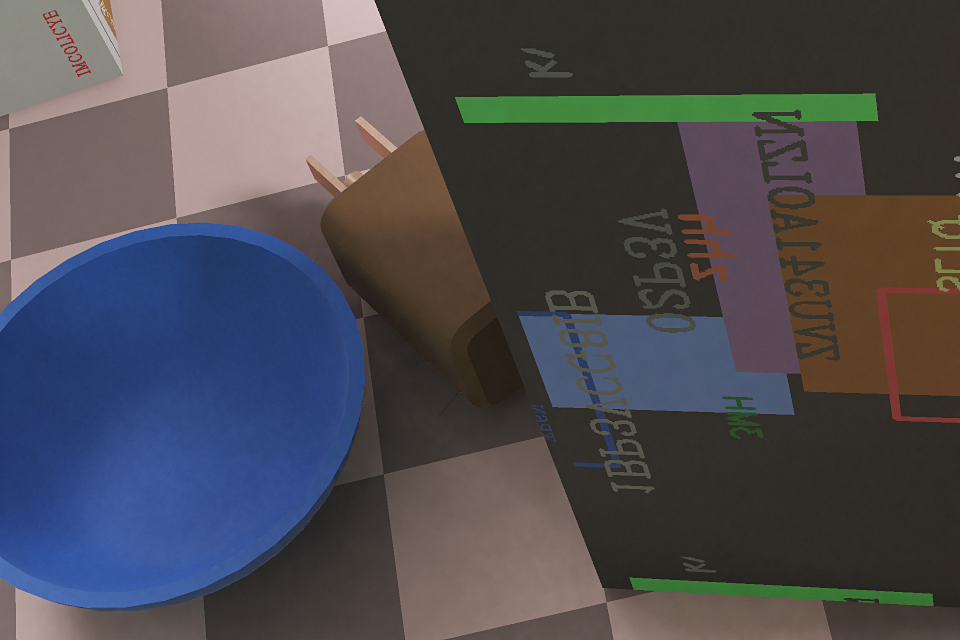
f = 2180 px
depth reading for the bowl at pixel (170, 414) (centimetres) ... 42
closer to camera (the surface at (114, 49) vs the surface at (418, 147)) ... surface at (418, 147)
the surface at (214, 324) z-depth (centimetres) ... 43
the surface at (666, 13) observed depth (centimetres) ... 25
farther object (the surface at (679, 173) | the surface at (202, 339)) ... surface at (202, 339)
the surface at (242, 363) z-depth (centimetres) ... 42
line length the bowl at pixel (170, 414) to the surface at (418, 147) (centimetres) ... 7
